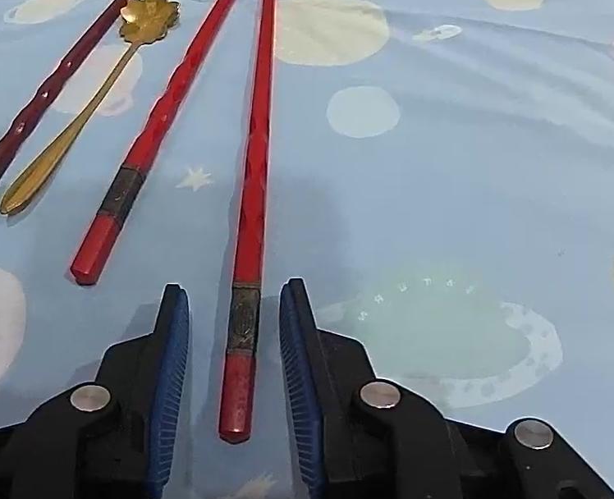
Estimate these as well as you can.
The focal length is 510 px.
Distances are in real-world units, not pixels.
* **point (x=280, y=421) → point (x=50, y=495) length:** 0.067m
* **point (x=209, y=335) to the dark maroon chopstick at (x=55, y=83) dist:** 0.126m
* **can see the gold flower spoon:** yes
